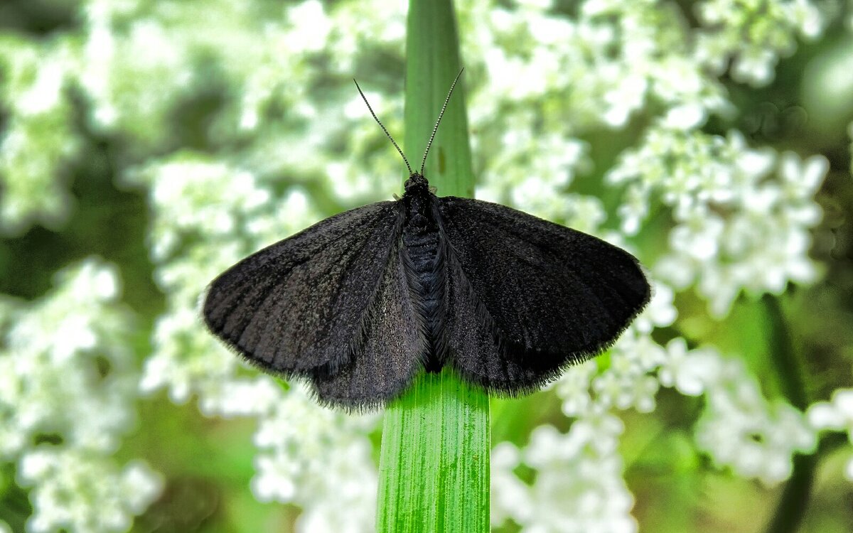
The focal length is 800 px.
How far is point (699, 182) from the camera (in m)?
0.053
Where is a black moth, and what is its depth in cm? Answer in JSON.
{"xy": [425, 298], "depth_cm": 4.6}
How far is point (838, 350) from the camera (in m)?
0.062
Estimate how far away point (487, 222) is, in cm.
4.7
